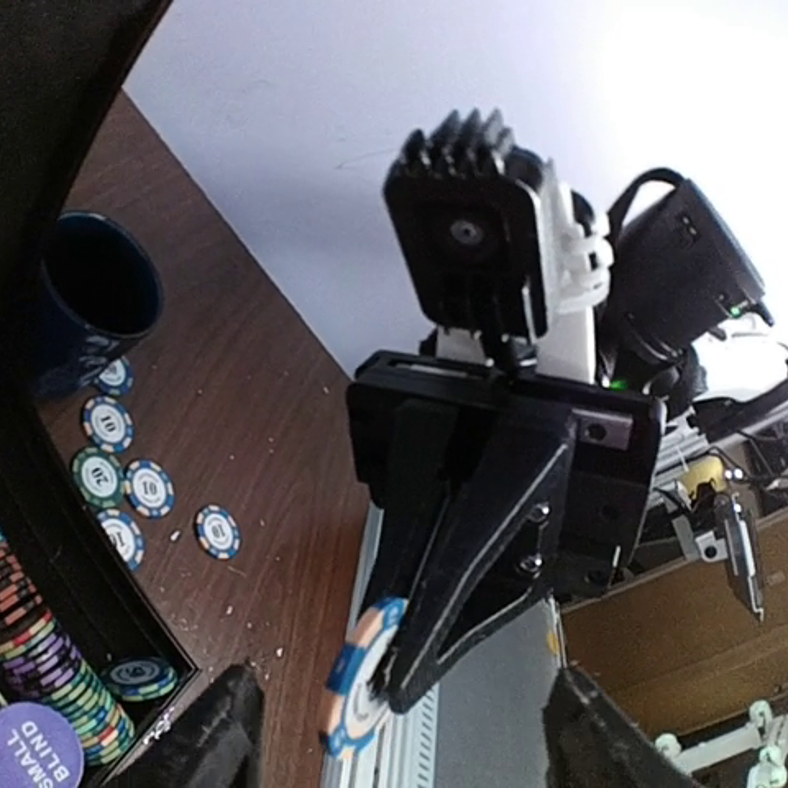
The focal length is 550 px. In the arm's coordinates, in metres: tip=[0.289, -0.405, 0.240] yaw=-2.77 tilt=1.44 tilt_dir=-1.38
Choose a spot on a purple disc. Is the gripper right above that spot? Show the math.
Purple disc: at (28, 742)
Going straight down, the gripper lands at: (342, 711)
Error right in the image ≈ -0.003 m
Error up in the image ≈ 0.004 m
Image right, in the arm's axes = (cos(yaw), sin(yaw)) = (cos(-2.77), sin(-2.77)) = (-0.932, -0.363)
Image up, in the arm's axes = (-sin(yaw), cos(yaw)) = (0.363, -0.932)
Move = error right × image right + error up × image up = -0.003 × (-0.932, -0.363) + 0.004 × (0.363, -0.932) = (0.004, -0.003) m
New position = tip + move = (0.289, -0.405) + (0.004, -0.003) = (0.293, -0.408) m
Length of the move = √(0.004² + (-0.003)²) = 0.005 m
Lined up (within 0.02 m)? 0.005 < 0.02, so yes
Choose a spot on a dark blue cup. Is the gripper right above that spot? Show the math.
Dark blue cup: at (100, 299)
Going straight down, the gripper lands at: (342, 711)
Error right in the image ≈ -0.087 m
Error up in the image ≈ 0.255 m
Image right, in the arm's axes = (cos(yaw), sin(yaw)) = (cos(-2.77), sin(-2.77)) = (-0.932, -0.363)
Image up, in the arm's axes = (-sin(yaw), cos(yaw)) = (0.363, -0.932)
Move = error right × image right + error up × image up = -0.087 × (-0.932, -0.363) + 0.255 × (0.363, -0.932) = (0.174, -0.206) m
New position = tip + move = (0.289, -0.405) + (0.174, -0.206) = (0.463, -0.611) m
Length of the move = √(0.174² + (-0.206)²) = 0.270 m
Lined up (within 0.02 m)? 0.270 ≥ 0.02, so no
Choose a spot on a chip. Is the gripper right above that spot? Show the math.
Chip: at (214, 526)
Going straight down, the gripper lands at: (342, 711)
Error right in the image ≈ 0.078 m, after correcting for the viewing angle (in raw pixels, the point is left of the landing spot)
Error up in the image ≈ 0.209 m
Image right, in the arm's axes = (cos(yaw), sin(yaw)) = (cos(-2.77), sin(-2.77)) = (-0.932, -0.363)
Image up, in the arm's axes = (-sin(yaw), cos(yaw)) = (0.363, -0.932)
Move = error right × image right + error up × image up = 0.078 × (-0.932, -0.363) + 0.209 × (0.363, -0.932) = (0.003, -0.223) m
New position = tip + move = (0.289, -0.405) + (0.003, -0.223) = (0.292, -0.628) m
Length of the move = √(0.003² + (-0.223)²) = 0.223 m
Lined up (within 0.02 m)? 0.223 ≥ 0.02, so no
